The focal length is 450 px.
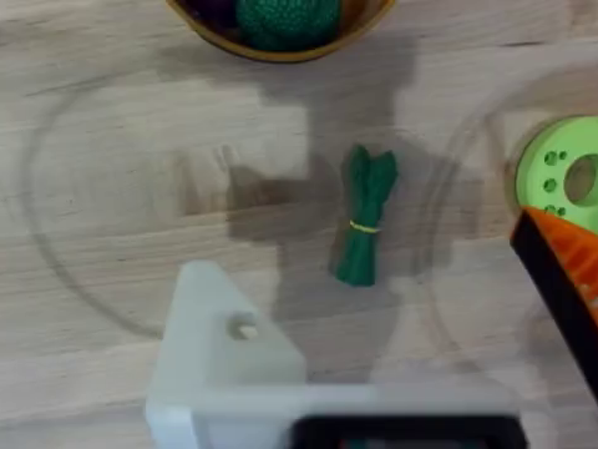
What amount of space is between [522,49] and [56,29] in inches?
12.97

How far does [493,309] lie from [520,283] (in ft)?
0.094

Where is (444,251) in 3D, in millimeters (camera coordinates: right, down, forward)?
(111, 20, 345)

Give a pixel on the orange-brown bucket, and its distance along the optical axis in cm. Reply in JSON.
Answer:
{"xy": [282, 31], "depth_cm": 24.6}

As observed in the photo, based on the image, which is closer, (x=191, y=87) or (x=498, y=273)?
(x=191, y=87)

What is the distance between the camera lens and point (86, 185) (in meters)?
0.321

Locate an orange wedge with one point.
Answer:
(586, 299)

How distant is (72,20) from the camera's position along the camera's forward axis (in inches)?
12.22

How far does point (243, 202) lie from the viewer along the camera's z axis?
1.083 ft

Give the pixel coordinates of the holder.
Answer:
(233, 343)

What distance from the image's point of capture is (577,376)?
365 millimetres

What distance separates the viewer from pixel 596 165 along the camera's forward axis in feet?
1.114

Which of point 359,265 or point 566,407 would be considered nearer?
point 359,265

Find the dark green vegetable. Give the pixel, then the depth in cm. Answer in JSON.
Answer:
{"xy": [364, 231], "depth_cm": 32.2}

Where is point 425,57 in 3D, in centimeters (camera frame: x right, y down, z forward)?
(9.1, -12.0, 32.9)

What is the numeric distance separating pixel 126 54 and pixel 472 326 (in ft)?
1.063

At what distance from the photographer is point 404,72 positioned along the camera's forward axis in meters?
0.329

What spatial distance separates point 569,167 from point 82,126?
0.355 meters

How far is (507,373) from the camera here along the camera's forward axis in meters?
0.360

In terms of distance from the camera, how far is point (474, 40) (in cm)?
33.0
